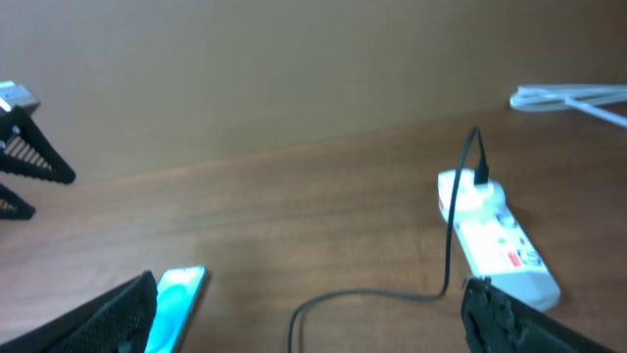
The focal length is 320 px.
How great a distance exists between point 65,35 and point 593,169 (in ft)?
2.920

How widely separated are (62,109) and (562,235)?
895 millimetres

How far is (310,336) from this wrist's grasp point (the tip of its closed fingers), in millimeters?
272

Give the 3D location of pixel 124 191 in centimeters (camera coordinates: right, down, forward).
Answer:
(-40.4, 3.5, 68.9)

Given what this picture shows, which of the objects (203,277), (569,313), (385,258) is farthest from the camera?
(203,277)

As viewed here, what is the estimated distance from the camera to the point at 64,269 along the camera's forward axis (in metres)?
0.515

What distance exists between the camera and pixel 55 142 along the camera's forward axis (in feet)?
2.334

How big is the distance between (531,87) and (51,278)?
0.907 m

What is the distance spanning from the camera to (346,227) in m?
0.451

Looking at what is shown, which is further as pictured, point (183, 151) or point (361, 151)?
point (183, 151)

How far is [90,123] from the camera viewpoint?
0.682 metres

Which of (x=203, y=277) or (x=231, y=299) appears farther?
(x=203, y=277)

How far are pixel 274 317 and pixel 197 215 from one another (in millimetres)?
269

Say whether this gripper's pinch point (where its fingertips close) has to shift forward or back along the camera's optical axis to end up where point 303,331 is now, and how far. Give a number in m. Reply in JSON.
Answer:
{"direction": "forward", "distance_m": 0.244}

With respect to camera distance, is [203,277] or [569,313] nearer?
[569,313]

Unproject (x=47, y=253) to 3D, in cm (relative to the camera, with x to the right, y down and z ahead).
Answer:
(-47.0, 13.9, 56.3)

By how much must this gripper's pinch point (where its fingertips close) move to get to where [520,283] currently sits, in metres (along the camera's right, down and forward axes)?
(0.201, 0.068, 0.206)

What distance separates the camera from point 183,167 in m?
0.722

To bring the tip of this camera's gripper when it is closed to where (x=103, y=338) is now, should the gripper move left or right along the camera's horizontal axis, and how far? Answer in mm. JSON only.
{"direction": "left", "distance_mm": 47}

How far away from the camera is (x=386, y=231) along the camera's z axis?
1.402 ft

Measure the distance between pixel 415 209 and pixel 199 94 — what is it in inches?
18.35

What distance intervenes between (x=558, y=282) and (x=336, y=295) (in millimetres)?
229

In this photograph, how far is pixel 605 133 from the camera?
1.605 ft

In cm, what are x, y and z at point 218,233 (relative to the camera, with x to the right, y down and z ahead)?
(-14.4, 9.2, 50.1)

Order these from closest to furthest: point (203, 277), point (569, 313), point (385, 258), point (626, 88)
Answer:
1. point (569, 313)
2. point (385, 258)
3. point (203, 277)
4. point (626, 88)

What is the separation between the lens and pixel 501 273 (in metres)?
0.315

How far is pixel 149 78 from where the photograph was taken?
0.622m
